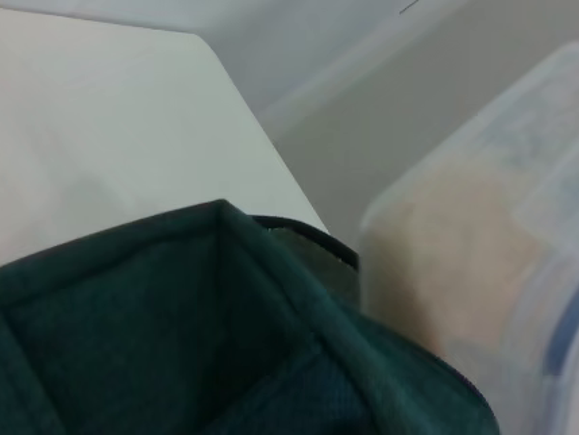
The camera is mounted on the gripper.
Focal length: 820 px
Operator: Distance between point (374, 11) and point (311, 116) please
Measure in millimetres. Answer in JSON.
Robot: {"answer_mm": 451}
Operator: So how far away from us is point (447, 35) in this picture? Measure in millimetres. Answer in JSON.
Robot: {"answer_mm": 1474}
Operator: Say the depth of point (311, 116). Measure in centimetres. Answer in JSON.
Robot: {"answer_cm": 156.5}
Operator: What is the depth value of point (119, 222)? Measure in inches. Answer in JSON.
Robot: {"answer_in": 21.4}
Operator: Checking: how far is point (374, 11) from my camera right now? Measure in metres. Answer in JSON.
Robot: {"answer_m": 1.130}
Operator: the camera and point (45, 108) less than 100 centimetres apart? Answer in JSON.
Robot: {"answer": true}
